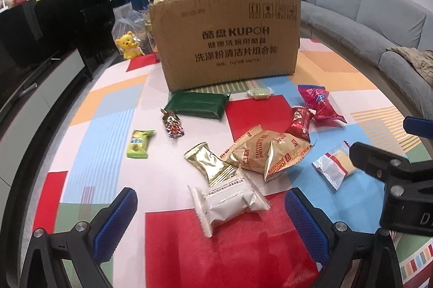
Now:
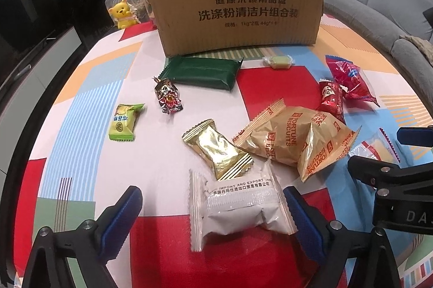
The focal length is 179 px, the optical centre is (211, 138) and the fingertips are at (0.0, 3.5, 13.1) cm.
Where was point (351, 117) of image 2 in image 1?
[319, 134]
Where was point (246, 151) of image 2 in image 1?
[229, 164]
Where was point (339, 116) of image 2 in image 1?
[304, 134]
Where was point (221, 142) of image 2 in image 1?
[212, 158]
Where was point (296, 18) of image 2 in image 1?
[276, 54]
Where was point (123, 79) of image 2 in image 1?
[134, 108]
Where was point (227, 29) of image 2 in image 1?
[218, 68]
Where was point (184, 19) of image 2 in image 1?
[183, 60]
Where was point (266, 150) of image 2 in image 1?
[243, 162]
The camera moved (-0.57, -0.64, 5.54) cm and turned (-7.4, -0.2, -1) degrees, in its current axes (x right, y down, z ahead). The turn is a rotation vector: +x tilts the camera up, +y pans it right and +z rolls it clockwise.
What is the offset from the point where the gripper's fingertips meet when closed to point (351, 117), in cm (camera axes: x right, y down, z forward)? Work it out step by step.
In image 1: (319, 134)
Lens distortion: too large to triangulate
Estimated depth ~ 14.4 cm
Right of the camera ~ 14.7 cm
Down from the camera ~ -2.2 cm
From the fingertips = (right, down, depth) - fingertips = (14.7, -2.2, 14.4) - (0.0, 3.5, 13.1) = (14.7, -5.7, 1.3) cm
Would closing now pinch that exact spot? no
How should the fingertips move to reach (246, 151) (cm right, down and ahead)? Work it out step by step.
In image 1: (229, 164)
Lens distortion: too large to triangulate
Estimated depth ~ 13.1 cm
Right of the camera = (x - centre x) * depth / focal length = (246 - 211) * 13.1 / 179 = 2.6 cm
Down from the camera = (y - centre y) * depth / focal length = (151 - 138) * 13.1 / 179 = 1.0 cm
From the fingertips = (right, down, depth) - fingertips = (2.6, 1.0, 13.1) - (0.0, 3.5, 13.1) = (2.6, -2.5, 0.0) cm
Would closing now pinch that exact spot? no
